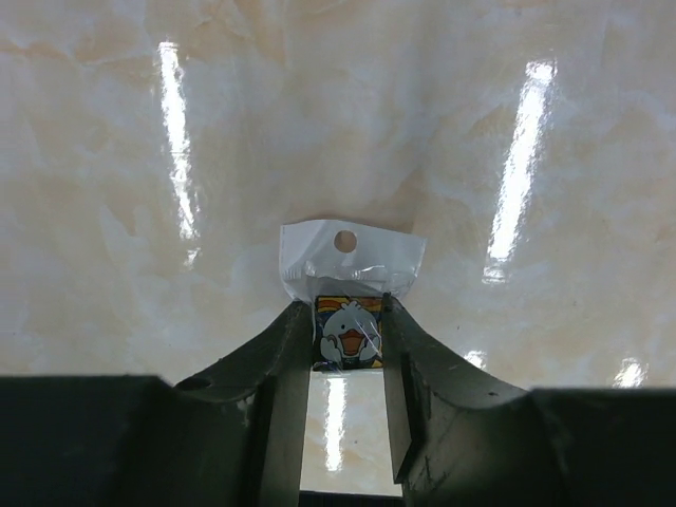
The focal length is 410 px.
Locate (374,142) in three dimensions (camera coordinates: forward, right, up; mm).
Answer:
(130, 10, 35)

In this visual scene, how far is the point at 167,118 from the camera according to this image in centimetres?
12.9

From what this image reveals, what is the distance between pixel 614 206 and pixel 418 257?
6.7cm

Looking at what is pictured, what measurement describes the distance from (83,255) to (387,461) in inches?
6.19

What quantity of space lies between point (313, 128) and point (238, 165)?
28 millimetres

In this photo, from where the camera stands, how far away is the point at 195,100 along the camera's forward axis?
126mm

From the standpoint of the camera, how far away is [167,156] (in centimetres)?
13.4

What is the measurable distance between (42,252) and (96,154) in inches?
1.84

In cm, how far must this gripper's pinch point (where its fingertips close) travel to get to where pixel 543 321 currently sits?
7.7

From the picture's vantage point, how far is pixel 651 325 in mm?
157

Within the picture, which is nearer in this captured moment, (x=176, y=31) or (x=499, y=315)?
(x=176, y=31)

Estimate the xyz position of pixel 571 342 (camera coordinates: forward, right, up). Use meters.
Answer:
(0.161, 0.090, -0.035)

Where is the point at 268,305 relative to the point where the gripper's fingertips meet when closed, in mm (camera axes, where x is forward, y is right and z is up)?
(7, -29, 0)

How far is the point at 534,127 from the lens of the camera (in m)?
0.127

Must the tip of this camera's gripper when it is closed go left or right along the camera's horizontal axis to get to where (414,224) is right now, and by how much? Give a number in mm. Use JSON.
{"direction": "right", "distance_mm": 23}

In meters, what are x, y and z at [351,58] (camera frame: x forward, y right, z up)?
(0.120, 0.002, 0.057)

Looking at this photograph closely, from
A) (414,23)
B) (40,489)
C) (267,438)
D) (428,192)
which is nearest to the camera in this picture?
(40,489)

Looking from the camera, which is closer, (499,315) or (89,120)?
(89,120)

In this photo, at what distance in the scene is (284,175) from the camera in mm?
136

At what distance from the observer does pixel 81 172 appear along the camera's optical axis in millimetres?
137

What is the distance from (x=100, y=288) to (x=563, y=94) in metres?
0.173

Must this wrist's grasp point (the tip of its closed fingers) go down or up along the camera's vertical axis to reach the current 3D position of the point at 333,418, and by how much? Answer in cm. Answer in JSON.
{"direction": "down", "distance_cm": 5.4}

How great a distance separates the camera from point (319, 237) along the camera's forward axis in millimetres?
140

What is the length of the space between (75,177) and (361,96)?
9.9 centimetres

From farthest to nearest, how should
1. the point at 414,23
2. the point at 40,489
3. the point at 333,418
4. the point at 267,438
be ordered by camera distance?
the point at 333,418
the point at 414,23
the point at 267,438
the point at 40,489

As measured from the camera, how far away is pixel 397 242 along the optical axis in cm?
14.3

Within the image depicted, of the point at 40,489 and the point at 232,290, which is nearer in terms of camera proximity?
the point at 40,489
